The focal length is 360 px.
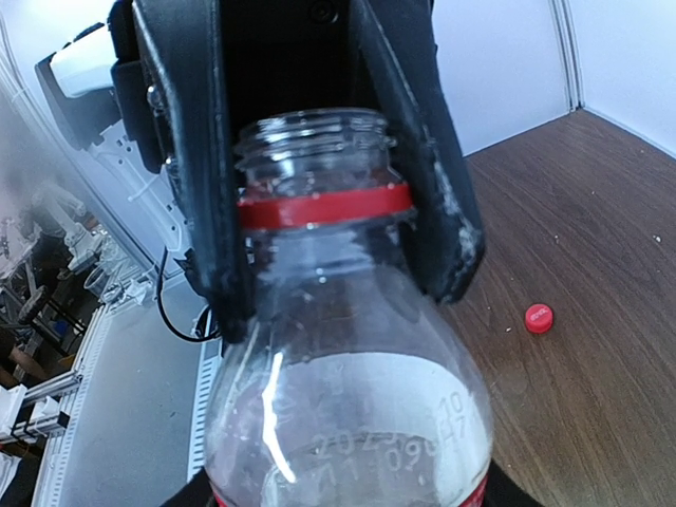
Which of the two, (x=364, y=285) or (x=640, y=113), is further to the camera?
(x=640, y=113)

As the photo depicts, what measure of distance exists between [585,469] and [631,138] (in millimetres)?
550

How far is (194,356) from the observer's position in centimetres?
52.2

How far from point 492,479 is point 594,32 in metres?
0.751

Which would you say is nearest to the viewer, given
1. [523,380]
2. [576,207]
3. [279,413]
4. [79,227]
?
[279,413]

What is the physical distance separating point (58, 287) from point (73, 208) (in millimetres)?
2624

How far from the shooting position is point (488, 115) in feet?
2.106

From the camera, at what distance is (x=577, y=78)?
1.917ft

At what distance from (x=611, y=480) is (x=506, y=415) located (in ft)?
0.395

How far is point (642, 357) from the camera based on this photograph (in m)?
0.253

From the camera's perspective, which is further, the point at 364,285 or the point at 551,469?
the point at 551,469

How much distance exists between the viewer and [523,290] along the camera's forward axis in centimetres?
37.8

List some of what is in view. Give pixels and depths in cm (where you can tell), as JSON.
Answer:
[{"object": "red ring", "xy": [322, 206]}, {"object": "small bottle", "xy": [349, 411], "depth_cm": 5.6}]

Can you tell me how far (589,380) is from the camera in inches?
10.57

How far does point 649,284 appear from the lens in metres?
0.298

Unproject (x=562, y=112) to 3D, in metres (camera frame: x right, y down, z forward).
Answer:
(0.489, -0.309, 0.656)

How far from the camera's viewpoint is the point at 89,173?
22.83 inches

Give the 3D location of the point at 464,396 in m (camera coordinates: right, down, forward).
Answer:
(0.023, 0.028, 0.063)
